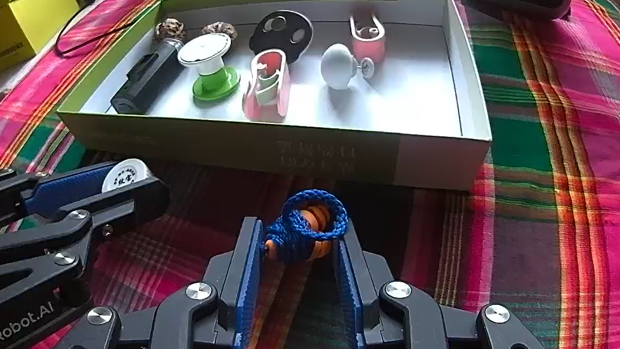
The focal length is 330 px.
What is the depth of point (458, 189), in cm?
13.6
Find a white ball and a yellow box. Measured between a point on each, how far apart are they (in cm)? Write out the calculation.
White ball: at (336, 63), depth ≈ 17.7 cm
Yellow box: at (34, 20), depth ≈ 35.3 cm
Offset across the image ≈ 43.0 cm
Depth offset = 35.3 - 17.7 = 17.6 cm
Straight-line distance = √(offset across the image² + depth offset²) = √(43.0² + 17.6²) = 46.5 cm
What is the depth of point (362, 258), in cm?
9.3
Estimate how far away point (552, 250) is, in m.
0.109
